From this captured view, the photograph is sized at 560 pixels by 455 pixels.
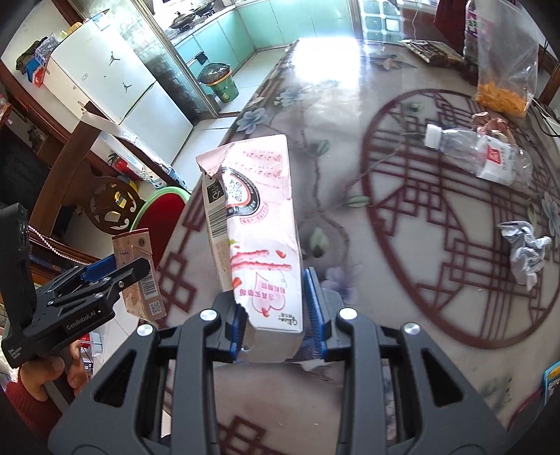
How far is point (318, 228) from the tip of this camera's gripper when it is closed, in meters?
0.119

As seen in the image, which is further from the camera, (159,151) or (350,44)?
(159,151)

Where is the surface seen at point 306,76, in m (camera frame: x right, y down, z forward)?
(0.057, -0.291, 0.366)

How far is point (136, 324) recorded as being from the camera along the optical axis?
112.5cm

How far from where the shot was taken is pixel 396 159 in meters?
0.241

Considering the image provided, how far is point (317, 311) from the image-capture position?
8.2cm

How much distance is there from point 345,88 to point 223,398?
50.2cm

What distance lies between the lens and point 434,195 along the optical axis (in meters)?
0.207

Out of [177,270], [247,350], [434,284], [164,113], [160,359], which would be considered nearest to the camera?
[160,359]

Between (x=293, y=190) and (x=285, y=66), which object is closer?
(x=293, y=190)

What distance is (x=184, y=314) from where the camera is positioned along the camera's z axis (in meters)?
0.242

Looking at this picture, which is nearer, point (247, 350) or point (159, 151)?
point (247, 350)

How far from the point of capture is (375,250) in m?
0.208

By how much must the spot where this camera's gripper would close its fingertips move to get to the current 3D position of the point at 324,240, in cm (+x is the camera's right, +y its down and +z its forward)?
(4.9, -1.4, 10.1)

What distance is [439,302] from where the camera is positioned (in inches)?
6.45

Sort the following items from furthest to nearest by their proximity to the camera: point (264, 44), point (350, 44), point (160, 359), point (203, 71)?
point (264, 44), point (203, 71), point (350, 44), point (160, 359)

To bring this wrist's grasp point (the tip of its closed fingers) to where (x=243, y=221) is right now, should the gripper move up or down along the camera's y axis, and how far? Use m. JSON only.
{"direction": "up", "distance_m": 0.036}

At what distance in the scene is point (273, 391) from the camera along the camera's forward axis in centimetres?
17.6

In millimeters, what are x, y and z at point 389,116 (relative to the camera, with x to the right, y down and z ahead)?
(169, -157, 270)

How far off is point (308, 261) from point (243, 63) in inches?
105.48

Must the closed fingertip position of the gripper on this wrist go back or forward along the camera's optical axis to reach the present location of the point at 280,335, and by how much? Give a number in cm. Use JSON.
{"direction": "back", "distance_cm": 4.2}

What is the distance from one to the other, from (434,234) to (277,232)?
0.194 m

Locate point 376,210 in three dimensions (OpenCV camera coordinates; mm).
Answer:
(110, -10, 224)

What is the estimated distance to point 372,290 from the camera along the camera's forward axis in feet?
0.635

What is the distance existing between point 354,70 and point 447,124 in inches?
8.48

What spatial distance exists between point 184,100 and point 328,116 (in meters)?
1.798

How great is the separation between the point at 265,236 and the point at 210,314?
0.044 metres
